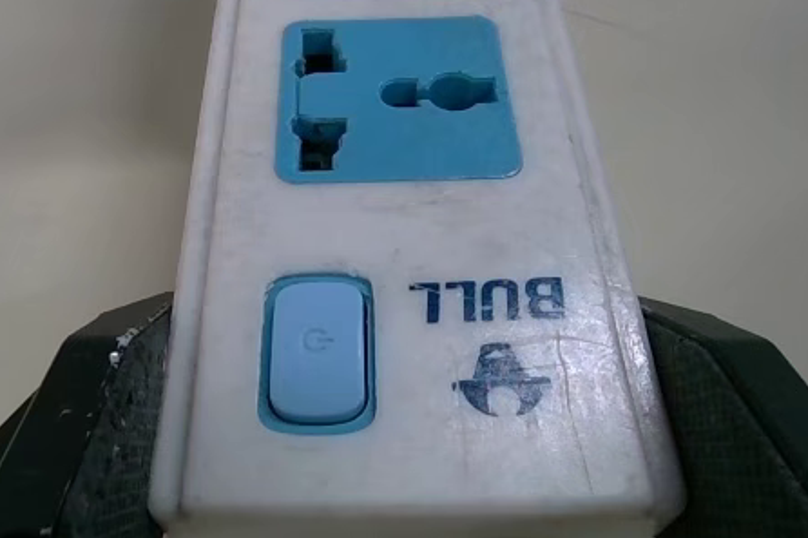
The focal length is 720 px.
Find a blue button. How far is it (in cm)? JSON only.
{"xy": [317, 352], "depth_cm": 8.1}
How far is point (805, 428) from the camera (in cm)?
6.4
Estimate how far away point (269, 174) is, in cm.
9.5
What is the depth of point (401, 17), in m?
0.110
